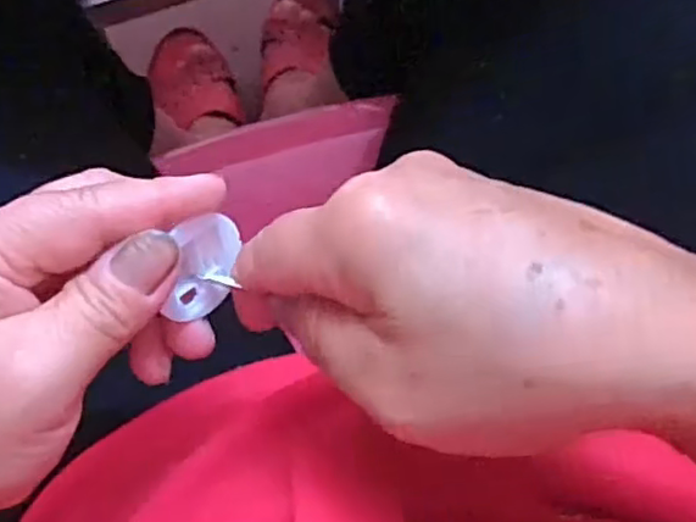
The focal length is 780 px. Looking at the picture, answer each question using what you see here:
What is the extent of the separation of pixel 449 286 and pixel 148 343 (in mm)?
104

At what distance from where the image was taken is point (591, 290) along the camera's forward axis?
168 millimetres

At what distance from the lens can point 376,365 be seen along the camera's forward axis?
7.20 inches

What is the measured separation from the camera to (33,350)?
0.178 m

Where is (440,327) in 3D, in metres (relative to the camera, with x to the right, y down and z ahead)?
(0.019, 0.014, 0.170)

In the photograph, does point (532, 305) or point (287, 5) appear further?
point (287, 5)

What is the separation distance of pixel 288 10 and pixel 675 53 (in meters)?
0.434

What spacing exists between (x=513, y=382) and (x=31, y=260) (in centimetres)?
11.9

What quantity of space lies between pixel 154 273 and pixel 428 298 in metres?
0.073

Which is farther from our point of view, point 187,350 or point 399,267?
point 187,350

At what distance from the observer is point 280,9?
74.1 cm

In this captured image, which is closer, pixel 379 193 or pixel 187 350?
pixel 379 193

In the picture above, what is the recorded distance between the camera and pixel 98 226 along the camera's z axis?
0.641 feet

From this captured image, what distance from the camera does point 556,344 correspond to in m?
0.167

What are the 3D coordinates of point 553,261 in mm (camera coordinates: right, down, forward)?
(41, 1, 170)

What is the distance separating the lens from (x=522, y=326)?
16.7 cm

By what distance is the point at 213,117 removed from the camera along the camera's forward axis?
0.693 metres

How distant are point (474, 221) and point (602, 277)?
28 millimetres

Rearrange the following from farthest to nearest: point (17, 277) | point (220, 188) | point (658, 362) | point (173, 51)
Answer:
point (173, 51) → point (220, 188) → point (17, 277) → point (658, 362)

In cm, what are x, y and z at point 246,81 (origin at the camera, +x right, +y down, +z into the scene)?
(-10.0, -17.5, 76.6)

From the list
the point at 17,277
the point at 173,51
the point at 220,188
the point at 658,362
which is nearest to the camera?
the point at 658,362

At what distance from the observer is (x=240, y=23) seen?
77.4cm

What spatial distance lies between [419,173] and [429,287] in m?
0.030
